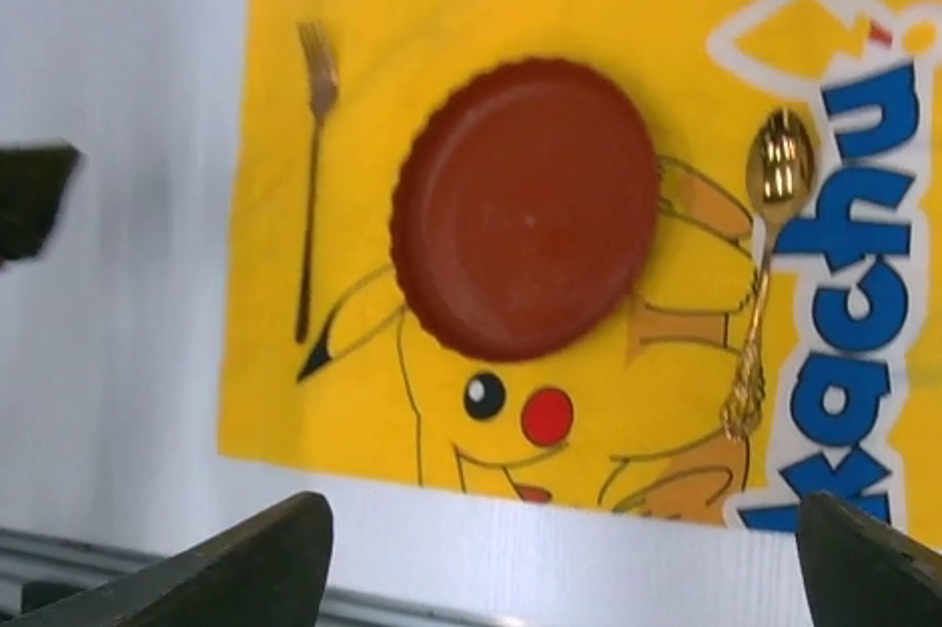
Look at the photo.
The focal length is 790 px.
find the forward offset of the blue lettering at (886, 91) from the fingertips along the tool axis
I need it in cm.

27.2 cm forward.

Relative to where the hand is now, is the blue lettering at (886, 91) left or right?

Pretty sure it's right.

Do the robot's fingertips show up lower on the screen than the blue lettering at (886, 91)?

Yes.

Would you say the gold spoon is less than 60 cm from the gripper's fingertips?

Yes.

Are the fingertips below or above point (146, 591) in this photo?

In the photo, the fingertips are above point (146, 591).

